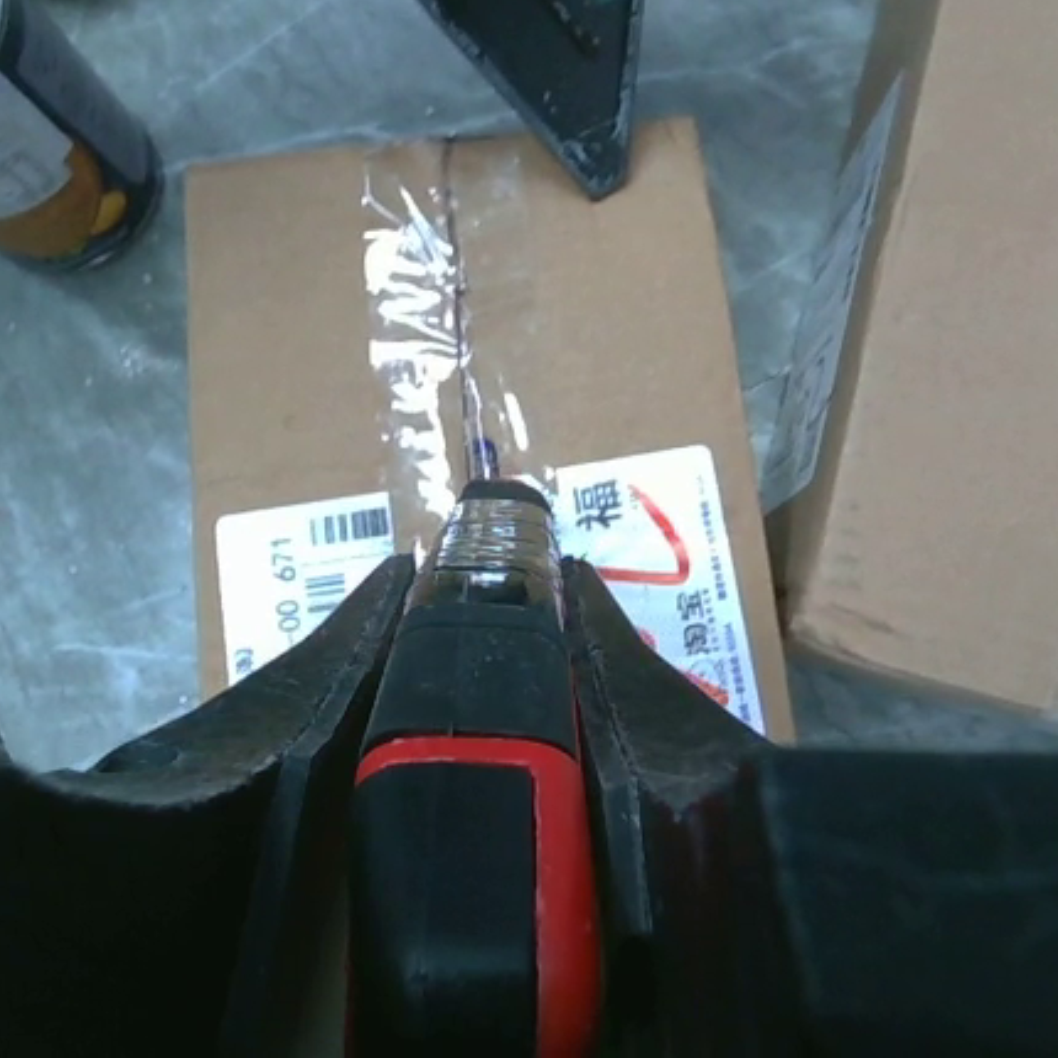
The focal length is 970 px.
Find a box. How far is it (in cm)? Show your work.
Position in the image: (421, 313)
Edge pixels: (195, 473), (744, 428)
Apparent size = √((744 - 195)² + (473 - 428)²) = 551 px
Real size ≈ 14.5 cm
Depth = focal length · real size / apparent size = 970 · 14.5 / 551 = 25.5 cm
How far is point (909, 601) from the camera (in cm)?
22.9
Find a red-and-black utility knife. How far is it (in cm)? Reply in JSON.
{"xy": [471, 867], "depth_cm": 7.3}
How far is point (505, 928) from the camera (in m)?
0.069
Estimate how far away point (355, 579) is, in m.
0.248
